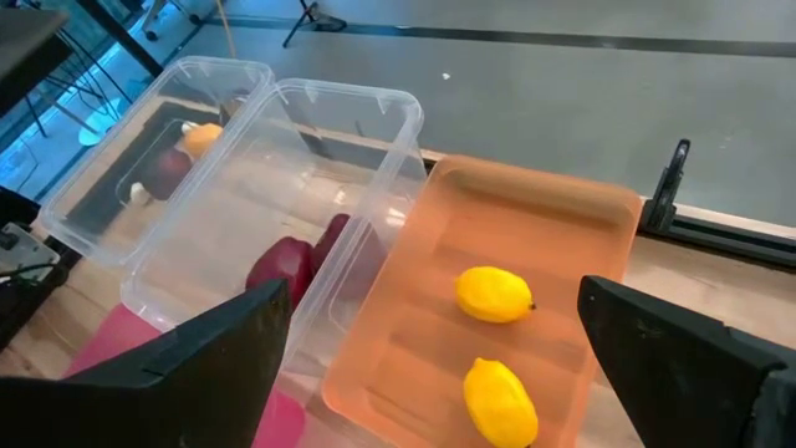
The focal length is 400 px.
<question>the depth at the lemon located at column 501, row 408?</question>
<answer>Maybe 0.299 m.</answer>
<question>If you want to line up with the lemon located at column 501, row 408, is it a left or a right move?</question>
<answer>From what I can see, right.</answer>
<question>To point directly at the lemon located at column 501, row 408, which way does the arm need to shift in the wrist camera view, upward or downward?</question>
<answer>Down from the camera's view.</answer>
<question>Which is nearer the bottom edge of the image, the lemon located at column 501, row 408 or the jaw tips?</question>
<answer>The lemon located at column 501, row 408 is closer to the bottom edge than the jaw tips.</answer>
